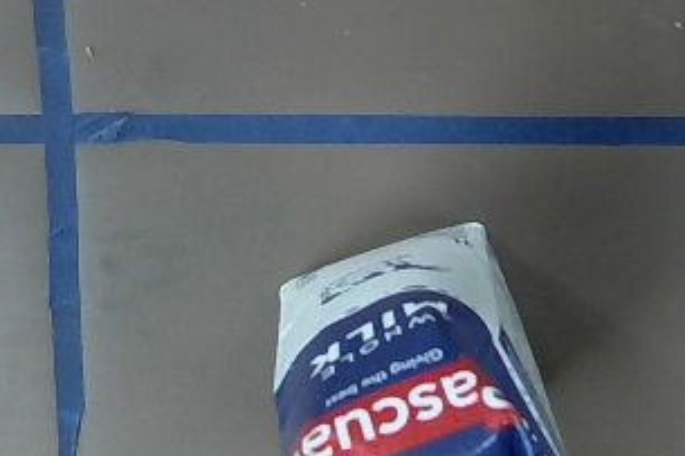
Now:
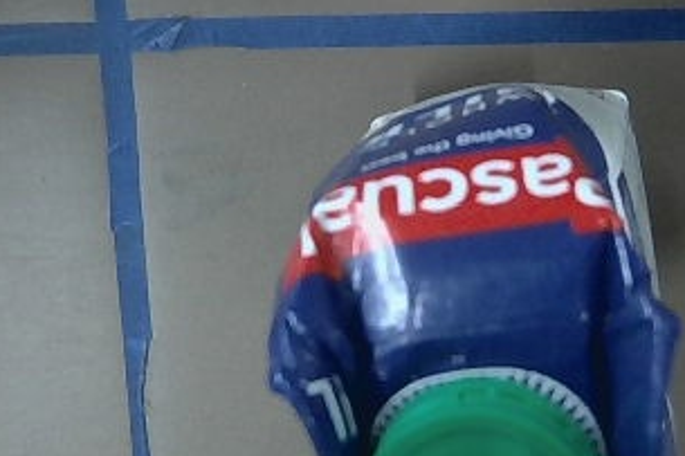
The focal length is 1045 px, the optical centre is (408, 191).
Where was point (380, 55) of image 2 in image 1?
[309, 151]
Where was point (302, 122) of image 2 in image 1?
[234, 211]
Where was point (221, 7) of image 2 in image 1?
[161, 105]
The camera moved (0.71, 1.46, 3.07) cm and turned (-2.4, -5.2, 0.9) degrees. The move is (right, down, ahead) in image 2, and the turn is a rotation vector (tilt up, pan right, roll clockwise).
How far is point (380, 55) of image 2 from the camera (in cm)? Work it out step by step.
Match in image 1: (309, 151)
Lens distortion: small
With the camera's turn undone = (309, 151) rotated by (2.4, 5.2, -0.9) degrees = (403, 108)
Parallax in y = 108 − 55 = 53 px
Pixels from centre = 108 − 191 = -83 px
Depth = (focal length × move down − pixels from centre × move ahead) ÷ parallax = (1045 × 1.46 − (-83) × 3.07) ÷ 53 = (1525.7 − (-254.81)) ÷ 53 = 1780.51 ÷ 53 = 33.6 cm
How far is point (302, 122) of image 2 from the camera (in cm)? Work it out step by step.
Match in image 1: (234, 211)
Lens distortion: small
With the camera's turn undone = (234, 211) rotated by (2.4, 5.2, -0.9) degrees = (330, 169)
Parallax in y = 169 − 122 = 47 px
Pixels from centre = 169 − 191 = -22 px
Depth = (focal length × move down − pixels from centre × move ahead) ÷ parallax = (1045 × 1.46 − (-22) × 3.07) ÷ 47 = (1525.7 − (-67.54)) ÷ 47 = 1593.24 ÷ 47 = 33.9 cm
